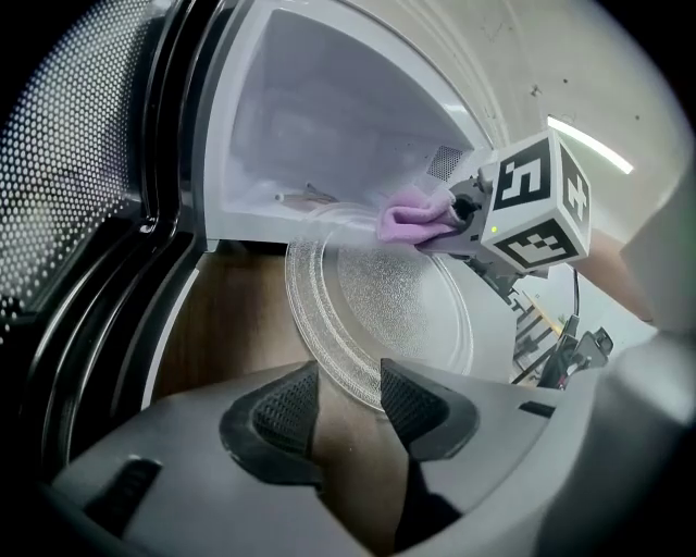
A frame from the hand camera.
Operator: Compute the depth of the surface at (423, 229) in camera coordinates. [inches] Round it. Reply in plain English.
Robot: Around 7 inches.
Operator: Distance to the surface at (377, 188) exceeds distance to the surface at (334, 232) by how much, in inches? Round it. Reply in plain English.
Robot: Something like 7 inches.
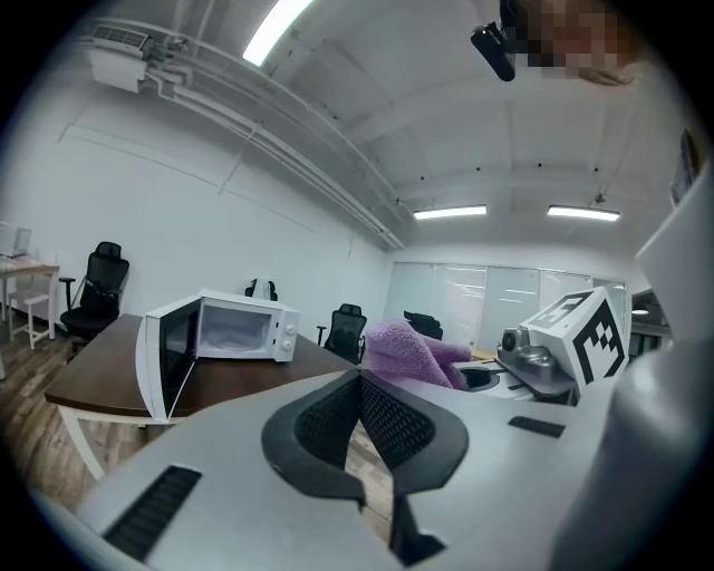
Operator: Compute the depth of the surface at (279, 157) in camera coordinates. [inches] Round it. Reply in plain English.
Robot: Around 71 inches.
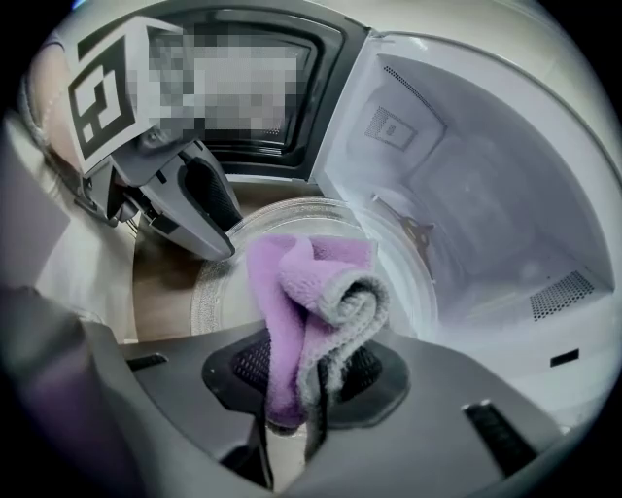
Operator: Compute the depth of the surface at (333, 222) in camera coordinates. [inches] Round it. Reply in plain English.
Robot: Around 7 inches.
